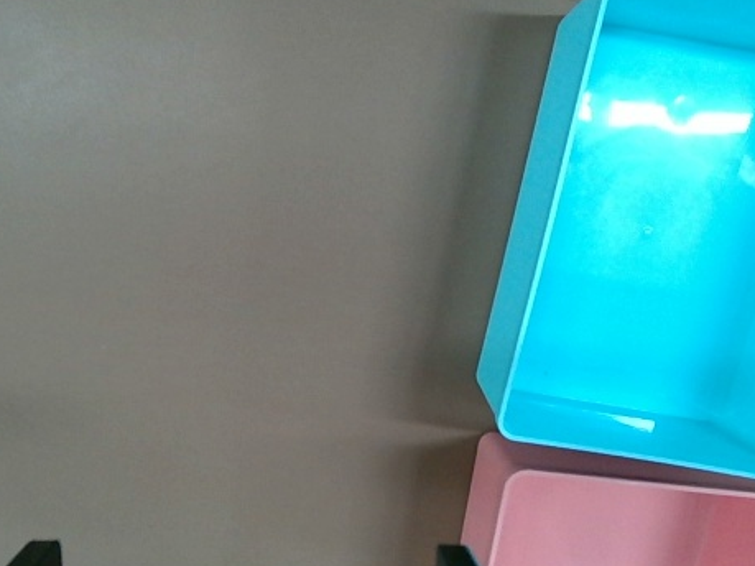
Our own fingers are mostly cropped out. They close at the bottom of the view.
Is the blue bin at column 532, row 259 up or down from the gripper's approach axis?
Up.
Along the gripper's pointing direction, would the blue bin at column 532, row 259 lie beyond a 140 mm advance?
Yes.
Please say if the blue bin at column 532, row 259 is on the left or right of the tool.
right
